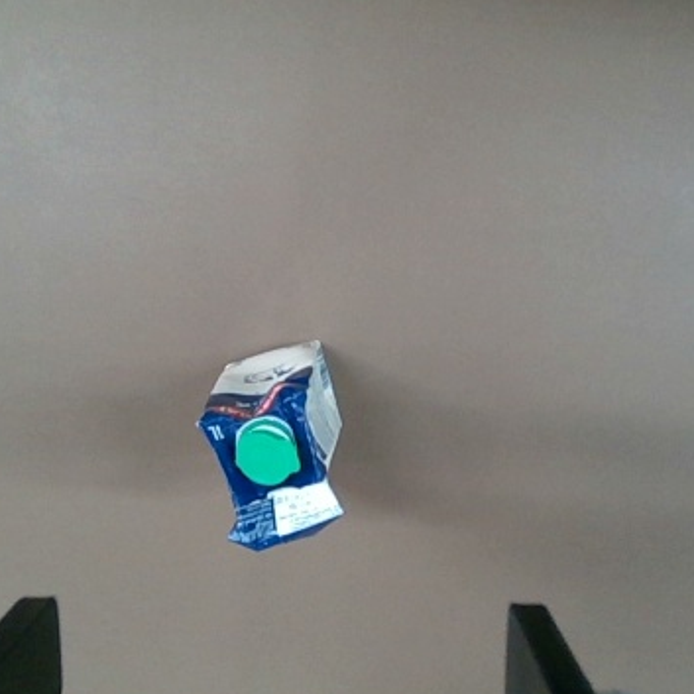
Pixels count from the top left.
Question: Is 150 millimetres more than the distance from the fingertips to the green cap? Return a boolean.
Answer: false

